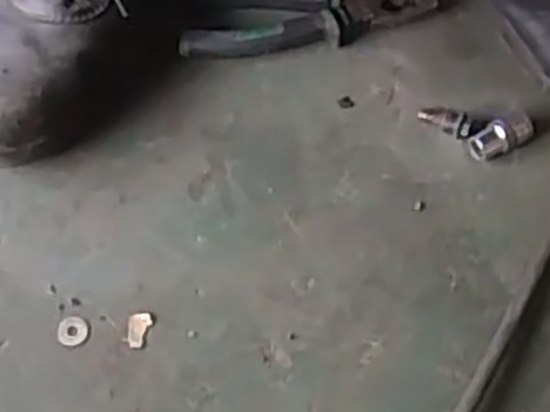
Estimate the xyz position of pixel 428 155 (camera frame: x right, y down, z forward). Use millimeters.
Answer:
(102, -33, 598)

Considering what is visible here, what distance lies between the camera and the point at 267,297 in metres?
0.554

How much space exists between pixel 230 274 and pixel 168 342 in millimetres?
57

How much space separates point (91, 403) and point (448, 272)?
23.0 centimetres

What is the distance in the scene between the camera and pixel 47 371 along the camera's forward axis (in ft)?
1.747

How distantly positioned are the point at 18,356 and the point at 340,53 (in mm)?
290

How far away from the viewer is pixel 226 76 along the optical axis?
615 mm

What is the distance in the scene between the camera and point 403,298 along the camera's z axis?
0.554m

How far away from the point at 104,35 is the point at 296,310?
20.8 centimetres

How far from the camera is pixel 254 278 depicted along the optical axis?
560 mm

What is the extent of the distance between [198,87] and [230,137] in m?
0.045

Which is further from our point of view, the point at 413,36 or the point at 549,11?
the point at 413,36

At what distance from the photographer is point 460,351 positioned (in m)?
0.541

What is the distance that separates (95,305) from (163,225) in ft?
0.215

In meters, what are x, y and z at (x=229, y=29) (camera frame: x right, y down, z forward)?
(-0.030, -0.119, 0.611)

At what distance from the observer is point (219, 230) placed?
572 millimetres

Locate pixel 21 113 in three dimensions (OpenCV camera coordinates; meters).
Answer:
(-0.150, -0.055, 0.541)

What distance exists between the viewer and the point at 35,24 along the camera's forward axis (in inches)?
21.98

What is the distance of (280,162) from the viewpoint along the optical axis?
0.591 m

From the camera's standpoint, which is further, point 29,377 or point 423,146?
point 423,146

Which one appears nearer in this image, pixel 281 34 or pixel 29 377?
pixel 29 377
